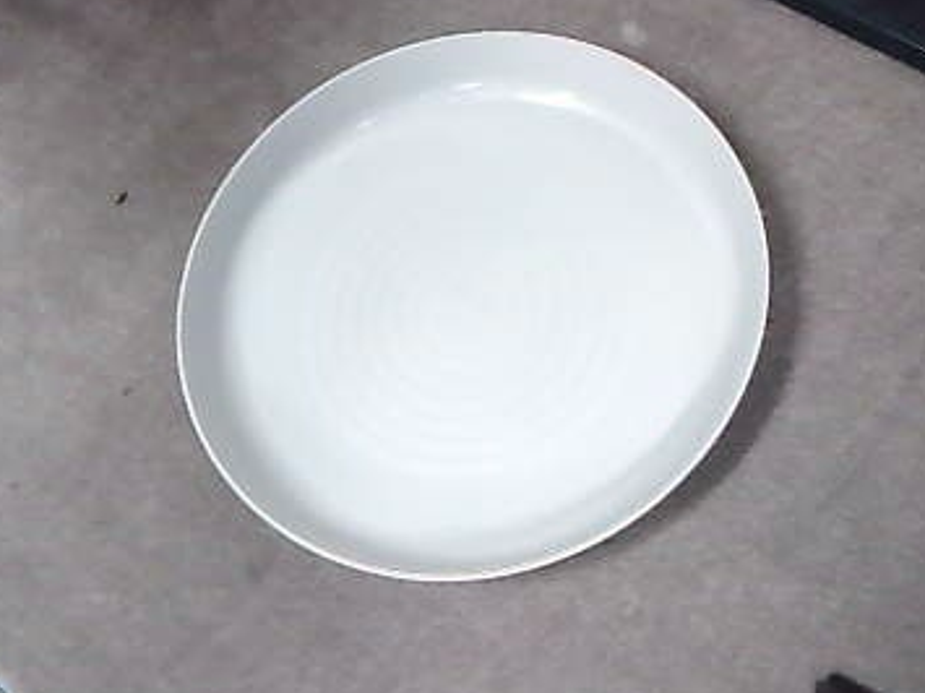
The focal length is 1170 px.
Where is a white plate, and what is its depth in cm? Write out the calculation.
Position in the image: (475, 295)
Opposite edges: (181, 307), (764, 307)
Size in pixels = 764 - 181 = 583 px
Physical size ≈ 18.3 cm
Depth = focal length × physical size / size in pixels = 1170 × 18.3 / 583 = 36.7 cm
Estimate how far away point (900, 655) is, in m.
0.314
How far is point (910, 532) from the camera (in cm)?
32.3
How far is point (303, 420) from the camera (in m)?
0.377
